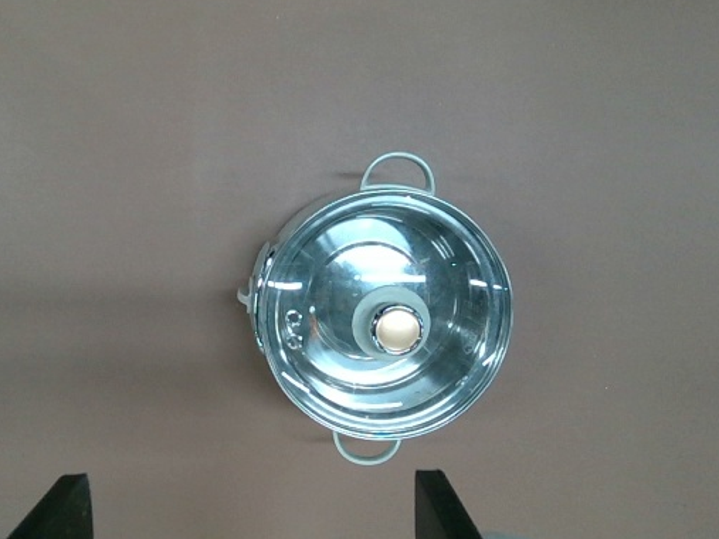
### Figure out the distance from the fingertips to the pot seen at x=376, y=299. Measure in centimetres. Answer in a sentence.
I estimate 33.7cm.

